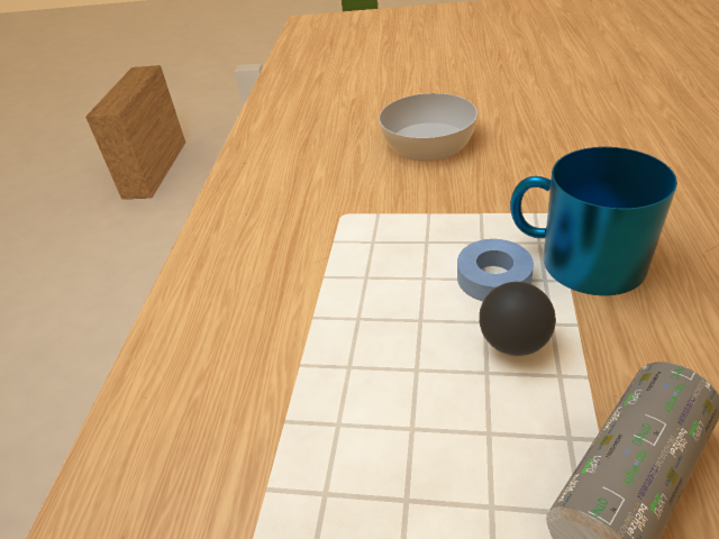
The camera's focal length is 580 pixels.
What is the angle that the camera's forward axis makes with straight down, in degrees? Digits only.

50

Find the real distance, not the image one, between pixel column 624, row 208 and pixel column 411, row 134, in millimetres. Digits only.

355

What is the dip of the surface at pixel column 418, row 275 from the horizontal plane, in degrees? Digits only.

0

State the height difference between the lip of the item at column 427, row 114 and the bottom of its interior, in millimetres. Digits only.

35

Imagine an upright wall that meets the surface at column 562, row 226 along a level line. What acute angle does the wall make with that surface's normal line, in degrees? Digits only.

88

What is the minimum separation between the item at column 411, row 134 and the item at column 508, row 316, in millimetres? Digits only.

254

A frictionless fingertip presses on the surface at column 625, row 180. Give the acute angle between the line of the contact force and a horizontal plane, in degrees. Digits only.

2

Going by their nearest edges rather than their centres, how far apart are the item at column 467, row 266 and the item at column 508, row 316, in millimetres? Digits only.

19

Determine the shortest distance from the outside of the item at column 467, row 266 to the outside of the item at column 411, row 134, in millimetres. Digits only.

172

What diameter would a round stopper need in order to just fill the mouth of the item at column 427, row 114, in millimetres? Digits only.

116

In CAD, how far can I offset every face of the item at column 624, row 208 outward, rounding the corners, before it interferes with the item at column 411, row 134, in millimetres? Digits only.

163

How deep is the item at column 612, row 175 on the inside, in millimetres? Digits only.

84

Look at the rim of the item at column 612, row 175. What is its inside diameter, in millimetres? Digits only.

91

